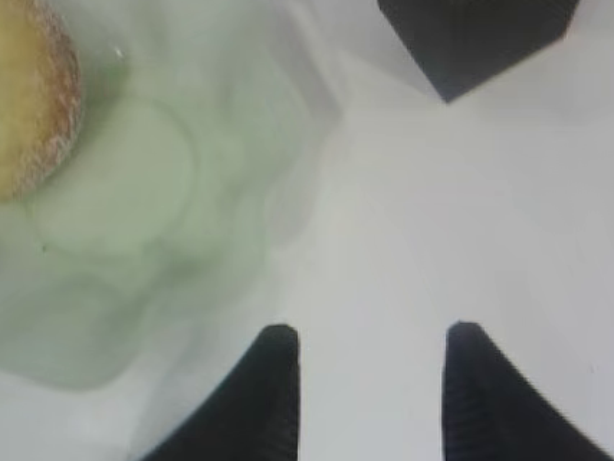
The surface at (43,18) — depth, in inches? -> Approx. 12.8in.
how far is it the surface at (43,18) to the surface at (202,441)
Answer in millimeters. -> Approx. 290mm.
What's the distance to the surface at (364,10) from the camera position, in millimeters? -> Approx. 370mm.
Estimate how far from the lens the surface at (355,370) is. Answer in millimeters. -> Approx. 332mm.
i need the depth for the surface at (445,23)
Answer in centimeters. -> Approx. 28.0cm.
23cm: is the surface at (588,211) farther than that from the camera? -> Yes.
